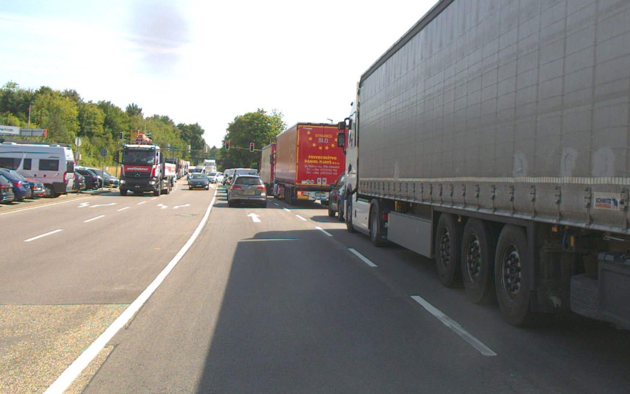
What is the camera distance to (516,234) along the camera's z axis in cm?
738

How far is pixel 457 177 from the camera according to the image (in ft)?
30.4

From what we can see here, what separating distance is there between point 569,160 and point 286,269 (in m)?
6.29

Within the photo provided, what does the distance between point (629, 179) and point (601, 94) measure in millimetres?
758

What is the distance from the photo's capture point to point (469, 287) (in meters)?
8.89

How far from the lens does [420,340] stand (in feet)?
21.8

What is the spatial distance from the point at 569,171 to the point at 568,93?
645mm

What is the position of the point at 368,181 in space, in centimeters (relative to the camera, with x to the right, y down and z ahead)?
(127, -35, 1647)

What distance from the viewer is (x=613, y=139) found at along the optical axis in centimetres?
529

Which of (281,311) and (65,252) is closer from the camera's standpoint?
(281,311)

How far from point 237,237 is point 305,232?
233 cm

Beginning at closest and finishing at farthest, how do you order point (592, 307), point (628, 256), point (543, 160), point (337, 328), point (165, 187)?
point (628, 256) < point (592, 307) < point (543, 160) < point (337, 328) < point (165, 187)

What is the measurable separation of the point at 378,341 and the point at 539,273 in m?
1.76

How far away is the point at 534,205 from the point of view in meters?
6.69

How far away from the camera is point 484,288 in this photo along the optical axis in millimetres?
8426

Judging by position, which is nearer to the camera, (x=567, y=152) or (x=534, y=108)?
(x=567, y=152)

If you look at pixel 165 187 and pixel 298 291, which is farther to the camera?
pixel 165 187

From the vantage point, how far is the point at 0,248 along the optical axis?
45.9 feet

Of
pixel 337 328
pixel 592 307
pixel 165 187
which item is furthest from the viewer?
pixel 165 187

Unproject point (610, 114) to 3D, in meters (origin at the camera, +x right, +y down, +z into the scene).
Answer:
(2.25, -0.60, 5.35)

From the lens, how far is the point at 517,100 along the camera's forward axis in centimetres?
722

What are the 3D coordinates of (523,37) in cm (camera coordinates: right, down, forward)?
(213, -155, 714)

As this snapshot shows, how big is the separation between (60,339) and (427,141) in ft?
20.7
